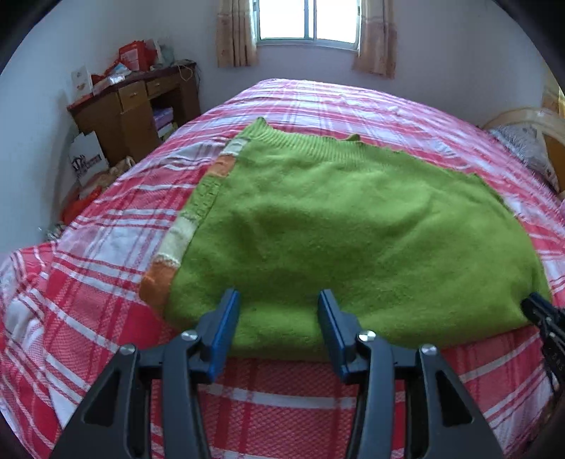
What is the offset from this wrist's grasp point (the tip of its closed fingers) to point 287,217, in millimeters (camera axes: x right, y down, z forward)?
(8, -50, 20)

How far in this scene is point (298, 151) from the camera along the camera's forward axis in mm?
227

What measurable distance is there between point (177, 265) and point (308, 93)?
777 millimetres

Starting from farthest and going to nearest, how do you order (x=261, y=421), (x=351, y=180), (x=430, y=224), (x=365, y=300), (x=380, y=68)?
1. (x=380, y=68)
2. (x=351, y=180)
3. (x=430, y=224)
4. (x=365, y=300)
5. (x=261, y=421)

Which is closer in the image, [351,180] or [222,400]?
[222,400]

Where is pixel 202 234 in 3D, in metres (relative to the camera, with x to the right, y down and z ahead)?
(-0.047, -0.004, 0.134)

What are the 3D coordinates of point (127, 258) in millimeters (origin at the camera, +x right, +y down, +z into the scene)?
(-123, 15, 148)

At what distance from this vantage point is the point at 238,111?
0.428 m

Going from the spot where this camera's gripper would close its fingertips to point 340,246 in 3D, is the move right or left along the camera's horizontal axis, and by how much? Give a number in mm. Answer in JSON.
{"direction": "right", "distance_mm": 42}

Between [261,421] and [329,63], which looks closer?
[261,421]

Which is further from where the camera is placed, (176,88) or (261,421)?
(176,88)

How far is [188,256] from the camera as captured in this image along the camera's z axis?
12.1 centimetres

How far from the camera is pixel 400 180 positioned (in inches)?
8.49

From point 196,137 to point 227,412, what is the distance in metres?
0.382

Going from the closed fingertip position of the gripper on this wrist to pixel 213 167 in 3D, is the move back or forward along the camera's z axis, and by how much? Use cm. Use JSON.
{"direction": "forward", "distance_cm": 5.4}

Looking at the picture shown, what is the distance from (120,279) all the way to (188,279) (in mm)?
77

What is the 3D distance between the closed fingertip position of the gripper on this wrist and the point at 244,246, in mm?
37

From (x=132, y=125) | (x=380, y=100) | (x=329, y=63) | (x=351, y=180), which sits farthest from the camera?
(x=329, y=63)

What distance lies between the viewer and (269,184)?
0.176m

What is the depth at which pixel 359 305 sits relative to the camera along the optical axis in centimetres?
11.5

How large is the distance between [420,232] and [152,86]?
1.813 metres

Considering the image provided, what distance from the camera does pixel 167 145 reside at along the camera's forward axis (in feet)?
1.110

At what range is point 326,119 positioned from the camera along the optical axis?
0.389 m

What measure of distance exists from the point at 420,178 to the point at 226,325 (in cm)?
28.6

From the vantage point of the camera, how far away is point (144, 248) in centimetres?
15.5

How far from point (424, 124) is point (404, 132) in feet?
0.741

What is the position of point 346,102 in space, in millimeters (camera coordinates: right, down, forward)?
(226, -442, 566)
